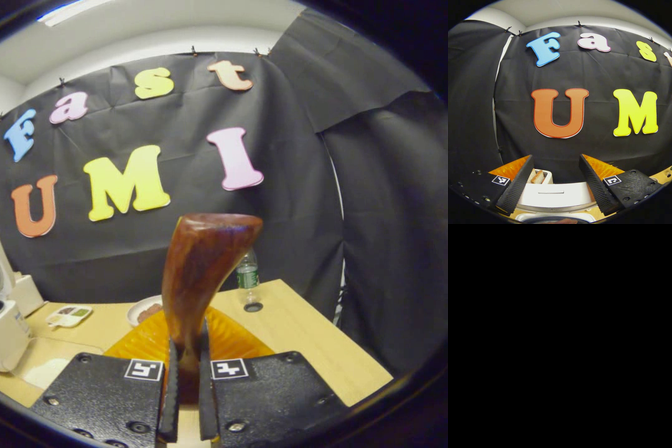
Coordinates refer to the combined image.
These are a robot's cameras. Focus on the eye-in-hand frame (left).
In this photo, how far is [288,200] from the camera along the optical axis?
0.80m

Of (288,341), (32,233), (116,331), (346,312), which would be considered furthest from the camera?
(346,312)

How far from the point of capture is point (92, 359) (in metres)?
0.05

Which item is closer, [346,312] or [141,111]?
[141,111]

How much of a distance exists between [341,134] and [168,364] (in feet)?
3.10

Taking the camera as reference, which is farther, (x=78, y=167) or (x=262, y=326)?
(x=78, y=167)

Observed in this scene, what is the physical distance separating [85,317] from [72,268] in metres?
0.30

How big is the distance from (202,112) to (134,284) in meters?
0.90

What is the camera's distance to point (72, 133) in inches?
25.60

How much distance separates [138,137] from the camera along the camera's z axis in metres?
0.73

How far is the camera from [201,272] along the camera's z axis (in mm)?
74

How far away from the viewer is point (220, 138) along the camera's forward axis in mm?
758

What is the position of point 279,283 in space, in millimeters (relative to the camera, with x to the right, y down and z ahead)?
(208, 240, 677)

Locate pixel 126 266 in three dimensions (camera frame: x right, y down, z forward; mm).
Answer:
(-387, 199, 729)

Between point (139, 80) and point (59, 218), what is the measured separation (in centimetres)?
87.8

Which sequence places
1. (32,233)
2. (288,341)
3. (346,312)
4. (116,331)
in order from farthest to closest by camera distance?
(346,312) → (32,233) → (116,331) → (288,341)

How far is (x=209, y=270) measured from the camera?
2.91 inches

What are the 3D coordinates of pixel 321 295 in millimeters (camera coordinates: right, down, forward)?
(507, 392, 859)

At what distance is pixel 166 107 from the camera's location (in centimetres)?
74.4

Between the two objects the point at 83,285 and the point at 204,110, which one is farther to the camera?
the point at 204,110

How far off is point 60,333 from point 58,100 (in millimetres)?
1246

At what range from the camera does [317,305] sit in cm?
86.4

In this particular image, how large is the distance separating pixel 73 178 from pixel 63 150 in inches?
7.29
